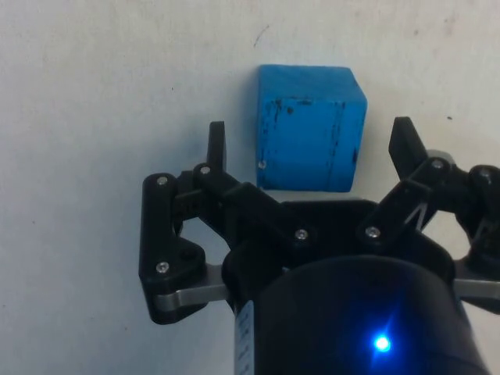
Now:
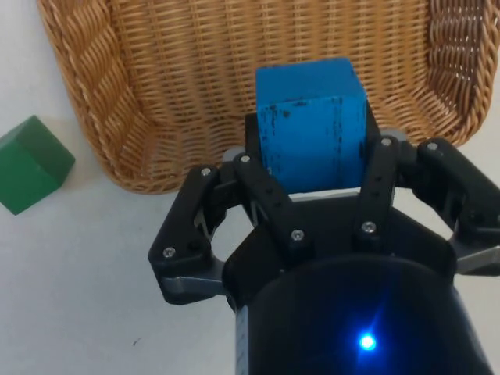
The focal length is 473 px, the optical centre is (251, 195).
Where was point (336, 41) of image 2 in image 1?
out of view
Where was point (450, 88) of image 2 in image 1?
out of view
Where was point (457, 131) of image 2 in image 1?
out of view
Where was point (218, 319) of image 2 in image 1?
hidden
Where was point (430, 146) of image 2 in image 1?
moved
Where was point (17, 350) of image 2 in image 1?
out of view
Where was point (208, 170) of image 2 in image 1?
moved
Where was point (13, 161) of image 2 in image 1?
out of view
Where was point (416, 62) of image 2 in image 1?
out of view
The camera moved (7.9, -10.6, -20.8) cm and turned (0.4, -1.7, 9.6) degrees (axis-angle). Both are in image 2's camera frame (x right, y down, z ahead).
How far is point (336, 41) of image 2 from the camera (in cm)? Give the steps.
Same point in image 1: out of view, so can't triangulate
Estimated depth ~ 37.4 cm
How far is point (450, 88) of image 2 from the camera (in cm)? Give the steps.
Same point in image 1: out of view, so can't triangulate
Estimated depth ~ 37.5 cm
